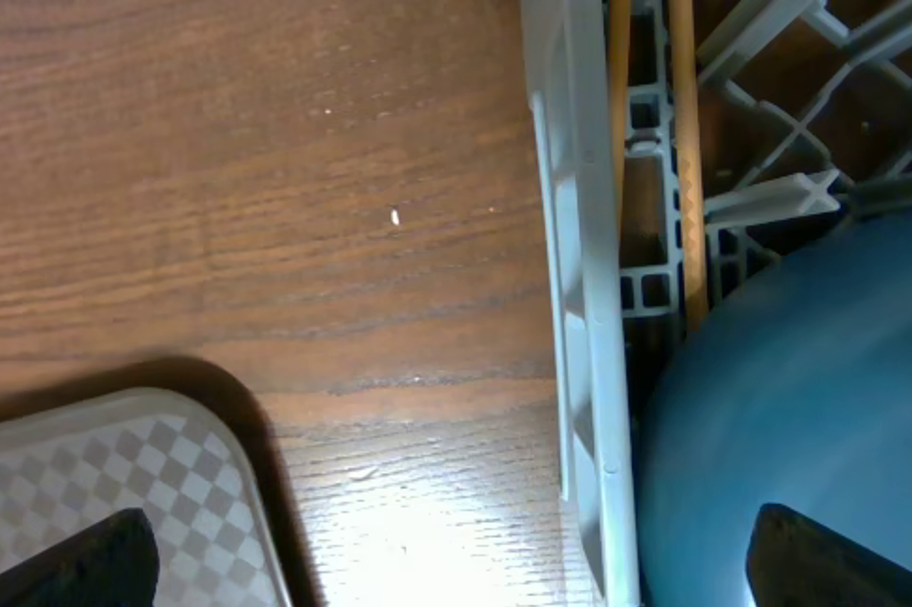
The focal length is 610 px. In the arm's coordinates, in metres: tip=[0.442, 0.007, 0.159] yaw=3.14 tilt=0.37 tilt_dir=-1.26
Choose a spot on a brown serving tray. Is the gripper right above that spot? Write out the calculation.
Brown serving tray: pixel (29, 489)
Going straight down, the gripper lands at: (487, 387)
Offset right in the picture: about -0.220 m
Offset up in the picture: about -0.054 m
Picture right, in the arm's axes = (cos(yaw), sin(yaw)) = (cos(3.14), sin(3.14)) = (-1.000, 0.002)
Picture up, in the arm's axes = (-sin(yaw), cos(yaw)) = (-0.002, -1.000)
Move = offset right * picture right + offset up * picture up = -0.220 * (-1.000, 0.002) + (-0.054) * (-0.002, -1.000) = (0.220, 0.054) m
Goal = tip + move = (0.442, 0.007) + (0.220, 0.054) = (0.662, 0.061) m
Distance to move = sqrt(0.220^2 + 0.054^2) = 0.227 m
Lined up (within 0.02 m)? 0.227 >= 0.02, so no
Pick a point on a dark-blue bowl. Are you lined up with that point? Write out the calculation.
Dark-blue bowl: pixel (858, 376)
Going straight down, the gripper lands at: (487, 387)
Offset right in the picture: about 0.095 m
Offset up in the picture: about 0.021 m
Picture right, in the arm's axes = (cos(yaw), sin(yaw)) = (cos(3.14), sin(3.14)) = (-1.000, 0.002)
Picture up, in the arm's axes = (-sin(yaw), cos(yaw)) = (-0.002, -1.000)
Move = offset right * picture right + offset up * picture up = 0.095 * (-1.000, 0.002) + 0.021 * (-0.002, -1.000) = (-0.095, -0.021) m
Goal = tip + move = (0.442, 0.007) + (-0.095, -0.021) = (0.347, -0.014) m
Distance to move = sqrt((-0.095)^2 + (-0.021)^2) = 0.097 m
Lined up (within 0.02 m)? 0.097 >= 0.02, so no
